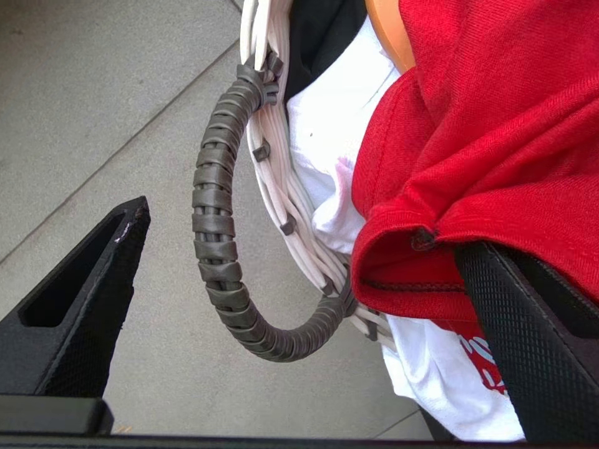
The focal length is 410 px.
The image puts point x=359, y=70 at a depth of 0.197 m.
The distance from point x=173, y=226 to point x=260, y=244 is 0.120 m.
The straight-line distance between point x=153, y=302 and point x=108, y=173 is 0.195 m.
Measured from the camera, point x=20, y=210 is 0.500 m away.
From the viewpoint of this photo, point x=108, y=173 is 0.499 m away.
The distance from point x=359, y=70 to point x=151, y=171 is 0.377 m.
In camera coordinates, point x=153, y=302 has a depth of 0.569 m.
